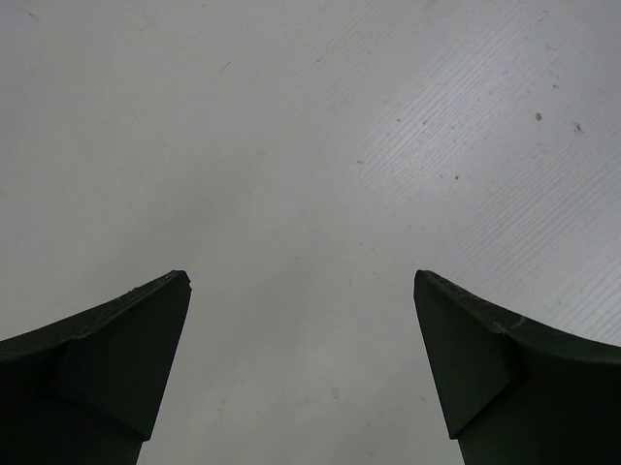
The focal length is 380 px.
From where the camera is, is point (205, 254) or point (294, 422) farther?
point (205, 254)

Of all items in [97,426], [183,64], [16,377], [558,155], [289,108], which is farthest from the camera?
[183,64]

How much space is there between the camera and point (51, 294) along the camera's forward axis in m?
0.350

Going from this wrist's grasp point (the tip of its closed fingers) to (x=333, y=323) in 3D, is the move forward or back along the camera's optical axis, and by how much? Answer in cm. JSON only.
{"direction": "forward", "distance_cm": 14.3}

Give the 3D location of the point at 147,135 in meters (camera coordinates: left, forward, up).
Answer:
(0.150, 0.341, 0.093)

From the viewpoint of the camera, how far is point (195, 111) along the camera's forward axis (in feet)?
1.090

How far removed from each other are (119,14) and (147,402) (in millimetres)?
383

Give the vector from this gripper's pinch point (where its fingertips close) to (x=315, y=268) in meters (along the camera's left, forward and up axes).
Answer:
(-0.008, 0.149, -0.008)

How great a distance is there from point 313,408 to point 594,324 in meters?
0.206

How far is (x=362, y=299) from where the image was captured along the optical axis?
0.289m

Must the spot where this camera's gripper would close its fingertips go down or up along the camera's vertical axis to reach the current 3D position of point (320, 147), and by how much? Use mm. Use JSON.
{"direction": "up", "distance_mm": 89}

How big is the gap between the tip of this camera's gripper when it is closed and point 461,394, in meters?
0.070

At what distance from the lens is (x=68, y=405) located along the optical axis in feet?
0.260

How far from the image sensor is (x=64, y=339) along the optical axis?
0.272ft

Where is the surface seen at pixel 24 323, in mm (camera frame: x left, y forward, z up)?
(272, 354, -80)

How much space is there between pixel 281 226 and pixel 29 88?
30.0cm

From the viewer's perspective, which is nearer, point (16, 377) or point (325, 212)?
point (16, 377)

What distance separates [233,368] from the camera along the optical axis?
30.7 centimetres

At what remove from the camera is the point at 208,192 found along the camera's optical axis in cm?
32.3

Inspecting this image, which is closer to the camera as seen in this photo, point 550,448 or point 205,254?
point 550,448

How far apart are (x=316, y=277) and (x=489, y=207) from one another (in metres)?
0.138

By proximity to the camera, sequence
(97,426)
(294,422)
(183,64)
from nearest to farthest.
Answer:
(97,426) < (294,422) < (183,64)

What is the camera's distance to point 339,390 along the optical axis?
0.288 metres

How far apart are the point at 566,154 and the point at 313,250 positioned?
19.4cm

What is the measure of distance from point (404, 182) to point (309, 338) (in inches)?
5.54

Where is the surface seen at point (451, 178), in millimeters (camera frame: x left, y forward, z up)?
(-103, 282, 44)

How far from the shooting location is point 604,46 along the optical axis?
0.871ft
